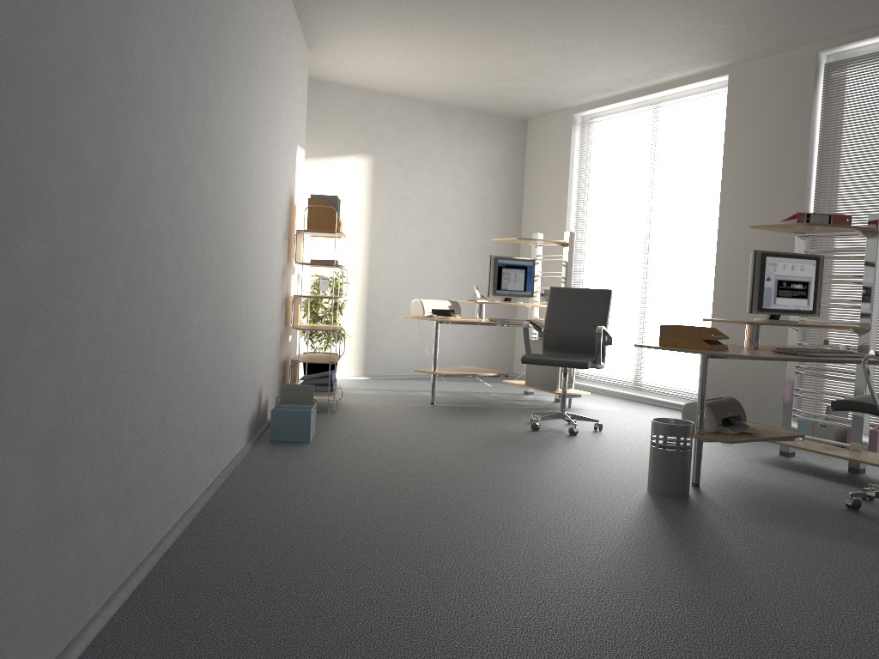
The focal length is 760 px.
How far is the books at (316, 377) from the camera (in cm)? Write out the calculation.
Edges: (300, 381), (335, 376)
True size ≈ 28.5 cm
Size in the image = √((335 - 300)² + (381 - 376)²) = 35 px
Depth = focal length × true size / size in the image = 760 × 28.5 / 35 = 618.9 cm
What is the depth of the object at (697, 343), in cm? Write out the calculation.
Edges: (659, 342), (726, 345)
True size ≈ 37.3 cm
Size in the image = √((726 - 659)² + (345 - 342)²) = 67 px
Depth = focal length × true size / size in the image = 760 × 37.3 / 67 = 423.1 cm
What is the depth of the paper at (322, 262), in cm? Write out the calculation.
Edges: (309, 262), (338, 262)
True size ≈ 23.8 cm
Size in the image = 338 - 309 = 29 px
Depth = focal length × true size / size in the image = 760 × 23.8 / 29 = 623.7 cm
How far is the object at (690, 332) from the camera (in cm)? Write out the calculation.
Edges: (660, 332), (727, 335)
True size ≈ 37.2 cm
Size in the image = √((727 - 660)² + (335 - 332)²) = 67 px
Depth = focal length × true size / size in the image = 760 × 37.2 / 67 = 422.0 cm
